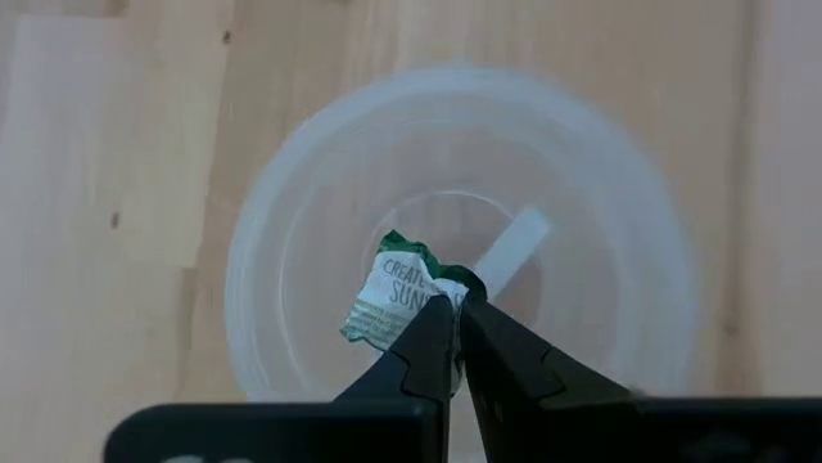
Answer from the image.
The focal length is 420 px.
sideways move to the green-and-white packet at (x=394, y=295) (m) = 0.015 left
